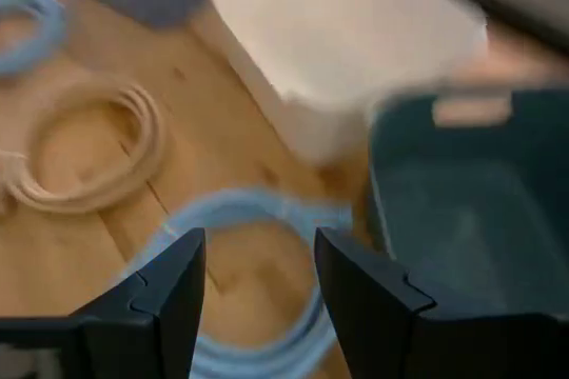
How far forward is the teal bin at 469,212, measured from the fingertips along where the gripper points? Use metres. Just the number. 0.126
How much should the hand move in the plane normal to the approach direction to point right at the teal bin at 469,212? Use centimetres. right: 15.6, down: 4.6
